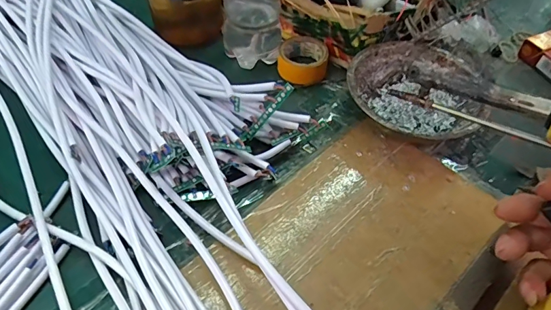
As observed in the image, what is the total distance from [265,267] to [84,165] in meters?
0.179

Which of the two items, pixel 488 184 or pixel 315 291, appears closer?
pixel 315 291

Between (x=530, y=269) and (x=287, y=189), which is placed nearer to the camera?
(x=530, y=269)

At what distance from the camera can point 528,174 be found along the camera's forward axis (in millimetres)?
368

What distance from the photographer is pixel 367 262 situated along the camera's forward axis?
12.20 inches

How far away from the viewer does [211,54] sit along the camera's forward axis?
471 millimetres

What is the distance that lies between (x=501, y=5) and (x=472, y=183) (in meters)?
0.302

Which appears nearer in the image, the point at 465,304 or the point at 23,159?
the point at 465,304

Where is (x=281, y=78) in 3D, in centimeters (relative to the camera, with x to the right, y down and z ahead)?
(0.6, -8.2, 44.6)

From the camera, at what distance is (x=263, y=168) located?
350mm

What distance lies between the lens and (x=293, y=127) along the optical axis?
0.365m

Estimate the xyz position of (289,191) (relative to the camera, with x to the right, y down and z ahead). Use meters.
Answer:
(0.012, 0.031, 0.348)

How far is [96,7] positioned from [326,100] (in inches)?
10.55

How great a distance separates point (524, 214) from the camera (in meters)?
0.252

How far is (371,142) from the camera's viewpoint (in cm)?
38.6

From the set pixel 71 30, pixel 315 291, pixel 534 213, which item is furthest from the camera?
pixel 71 30

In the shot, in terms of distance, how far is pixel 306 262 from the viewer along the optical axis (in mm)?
309

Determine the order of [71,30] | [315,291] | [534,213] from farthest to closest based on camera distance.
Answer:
1. [71,30]
2. [315,291]
3. [534,213]

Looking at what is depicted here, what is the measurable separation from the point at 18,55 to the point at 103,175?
0.613 ft

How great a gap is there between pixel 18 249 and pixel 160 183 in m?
0.110

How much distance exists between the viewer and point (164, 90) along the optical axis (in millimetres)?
366

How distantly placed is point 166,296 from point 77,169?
132 mm

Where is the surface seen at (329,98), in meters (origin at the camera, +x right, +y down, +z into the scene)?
(0.056, -0.059, 0.428)
